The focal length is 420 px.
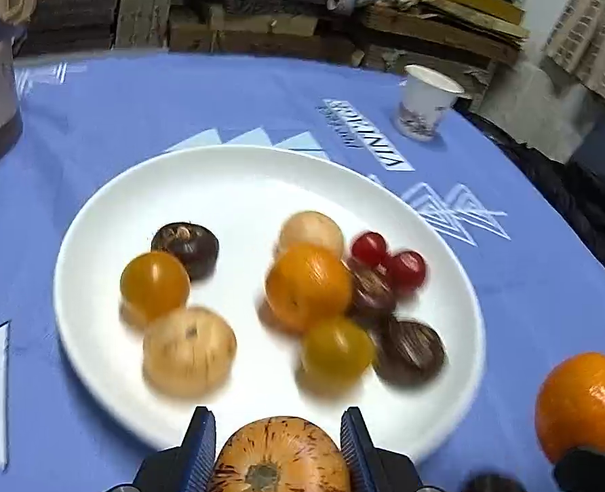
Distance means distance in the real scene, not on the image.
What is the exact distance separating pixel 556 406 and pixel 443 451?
98 millimetres

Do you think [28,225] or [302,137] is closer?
[28,225]

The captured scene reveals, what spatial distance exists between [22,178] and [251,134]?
0.228 m

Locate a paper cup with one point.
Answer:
[426,106]

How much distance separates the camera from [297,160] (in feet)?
1.092

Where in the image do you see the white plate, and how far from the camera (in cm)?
[94, 231], 23.1 cm

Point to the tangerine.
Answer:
[591, 408]

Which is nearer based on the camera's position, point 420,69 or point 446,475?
point 446,475

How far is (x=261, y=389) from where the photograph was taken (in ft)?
0.673

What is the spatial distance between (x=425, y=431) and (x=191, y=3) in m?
1.629

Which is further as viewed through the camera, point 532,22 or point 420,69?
point 532,22

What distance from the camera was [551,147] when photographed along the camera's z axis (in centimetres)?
145.8

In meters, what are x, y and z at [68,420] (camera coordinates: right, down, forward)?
(-0.117, 0.083, 0.171)

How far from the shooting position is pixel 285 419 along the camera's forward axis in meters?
0.106

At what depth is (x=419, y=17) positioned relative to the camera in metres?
1.243

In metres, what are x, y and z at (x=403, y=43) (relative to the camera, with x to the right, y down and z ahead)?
(0.359, -0.728, 1.337)

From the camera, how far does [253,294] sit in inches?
9.95

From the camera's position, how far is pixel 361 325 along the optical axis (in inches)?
9.43

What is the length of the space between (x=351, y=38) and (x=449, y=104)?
3.381 ft

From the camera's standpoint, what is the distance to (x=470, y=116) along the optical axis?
167.3 centimetres
